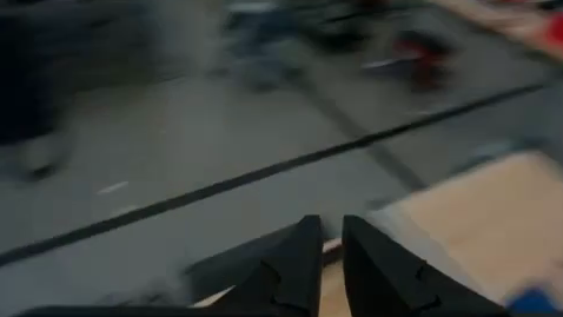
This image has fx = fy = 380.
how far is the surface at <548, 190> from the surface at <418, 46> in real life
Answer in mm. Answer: 2769 mm
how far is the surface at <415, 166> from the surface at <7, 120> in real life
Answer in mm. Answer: 2131 mm
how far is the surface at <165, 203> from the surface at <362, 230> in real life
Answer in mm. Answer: 1850 mm
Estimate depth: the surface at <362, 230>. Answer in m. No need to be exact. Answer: 0.09 m
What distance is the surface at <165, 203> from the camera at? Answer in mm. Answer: 1841 mm
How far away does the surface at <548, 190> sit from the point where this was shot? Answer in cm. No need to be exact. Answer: 63 cm
